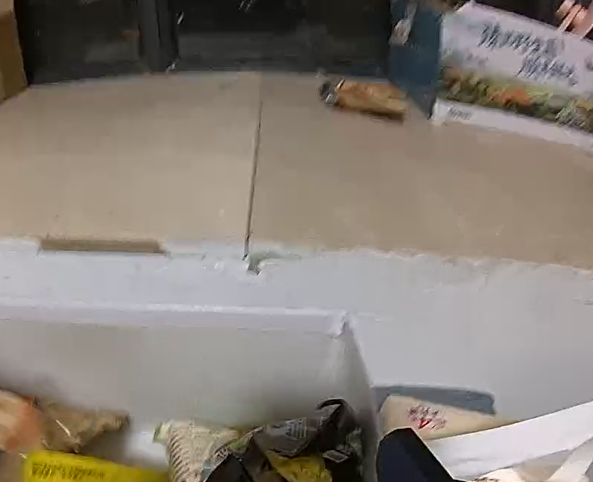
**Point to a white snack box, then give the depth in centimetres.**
column 359, row 387, 20.9 centimetres

